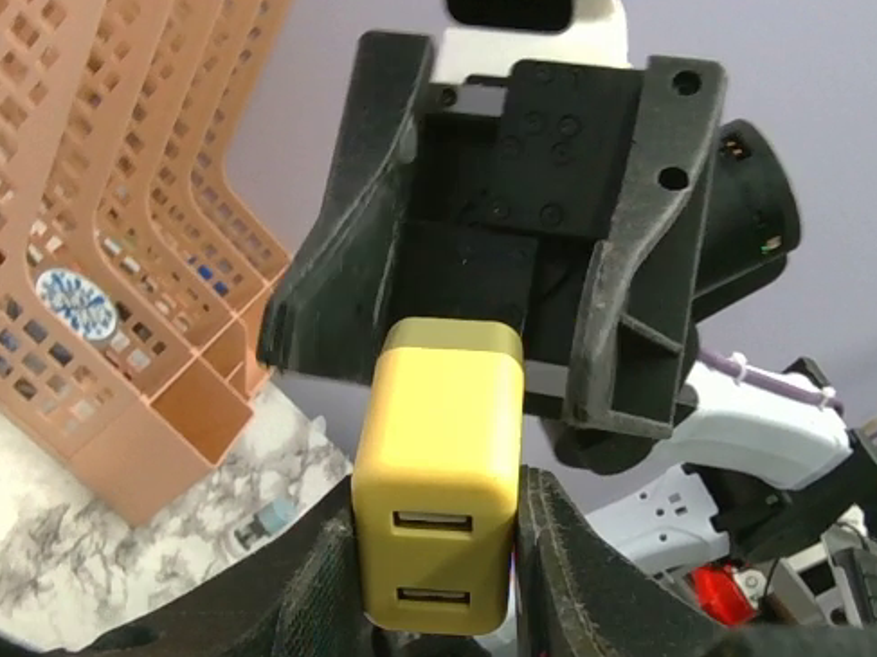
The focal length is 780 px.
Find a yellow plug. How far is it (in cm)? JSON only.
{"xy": [436, 456], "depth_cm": 11.7}
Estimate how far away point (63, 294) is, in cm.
53.1
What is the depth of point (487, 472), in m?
0.12
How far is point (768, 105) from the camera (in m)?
0.70
